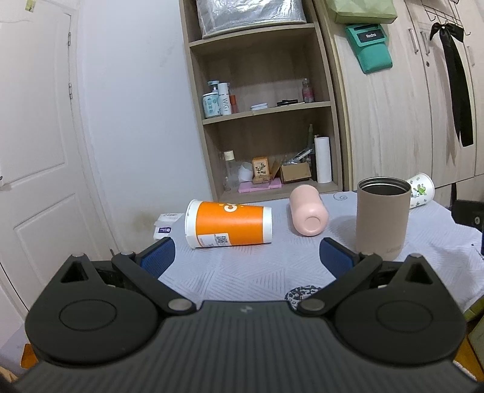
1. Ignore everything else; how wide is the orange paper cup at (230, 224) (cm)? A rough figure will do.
About 7 centimetres.
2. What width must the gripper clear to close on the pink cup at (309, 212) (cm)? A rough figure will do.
About 6 centimetres.
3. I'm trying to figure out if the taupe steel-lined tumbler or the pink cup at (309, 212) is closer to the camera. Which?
The taupe steel-lined tumbler.
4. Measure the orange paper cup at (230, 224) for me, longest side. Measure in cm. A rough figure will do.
About 14 centimetres.
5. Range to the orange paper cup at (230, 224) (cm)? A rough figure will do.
About 35 centimetres.
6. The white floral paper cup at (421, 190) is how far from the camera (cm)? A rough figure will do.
About 34 centimetres.
